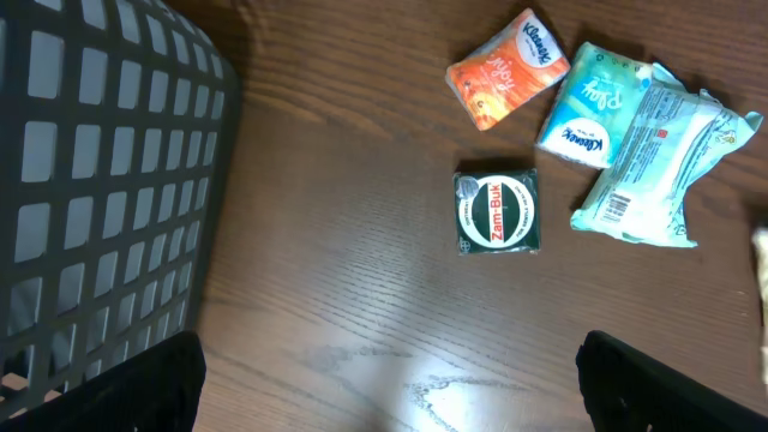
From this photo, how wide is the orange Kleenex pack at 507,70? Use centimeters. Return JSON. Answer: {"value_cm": 5.0}
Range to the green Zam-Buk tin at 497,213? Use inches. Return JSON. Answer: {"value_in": 11.6}
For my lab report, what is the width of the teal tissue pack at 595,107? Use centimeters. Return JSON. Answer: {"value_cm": 5.2}
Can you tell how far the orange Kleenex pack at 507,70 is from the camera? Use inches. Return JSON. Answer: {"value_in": 10.6}
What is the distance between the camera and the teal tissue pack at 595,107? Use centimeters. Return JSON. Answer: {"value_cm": 26.7}
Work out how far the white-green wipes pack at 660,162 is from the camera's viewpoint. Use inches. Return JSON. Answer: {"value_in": 10.2}
